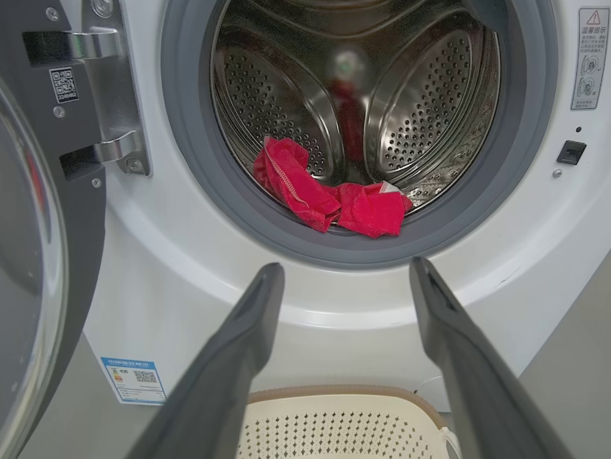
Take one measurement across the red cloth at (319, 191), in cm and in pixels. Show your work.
Actual size ≈ 18.7 cm
Endpoints: (254, 162), (400, 228)
Size in the image = sqrt((400 - 254)^2 + (228 - 162)^2) = 160 px
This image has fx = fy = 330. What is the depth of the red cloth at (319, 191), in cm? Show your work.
Distance from the camera = focal length * actual size / size in the image = 330 * 18.7 / 160 = 38.6 cm
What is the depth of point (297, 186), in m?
0.381
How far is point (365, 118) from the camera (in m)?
0.611
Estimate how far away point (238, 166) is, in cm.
34.4
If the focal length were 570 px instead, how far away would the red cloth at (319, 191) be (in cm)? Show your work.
Distance from the camera = focal length * actual size / size in the image = 570 * 18.7 / 160 = 66.6 cm
